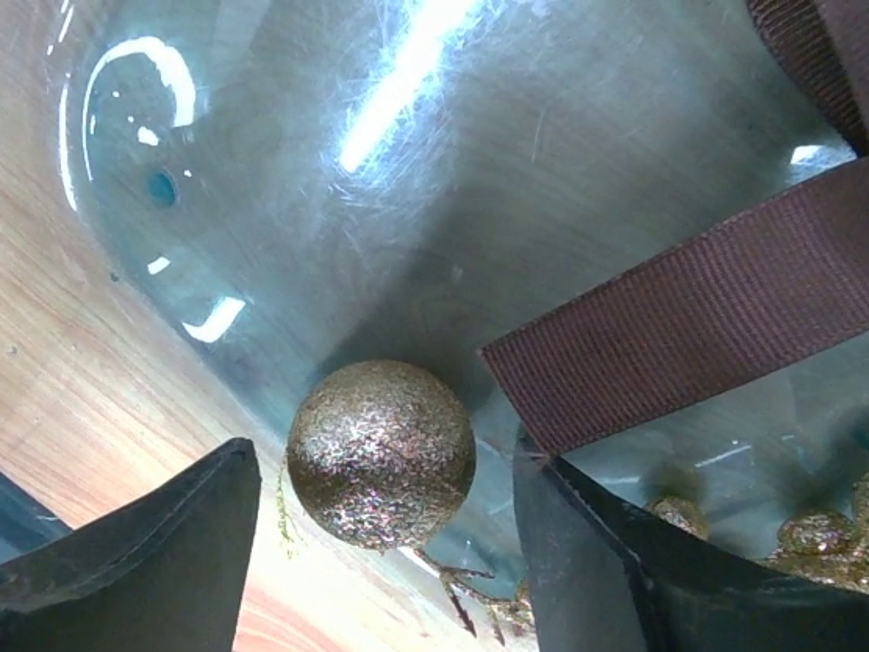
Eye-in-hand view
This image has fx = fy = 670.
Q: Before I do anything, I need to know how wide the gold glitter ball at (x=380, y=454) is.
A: 3.9 centimetres.
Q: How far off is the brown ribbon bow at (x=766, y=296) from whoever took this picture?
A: 8.1 centimetres.
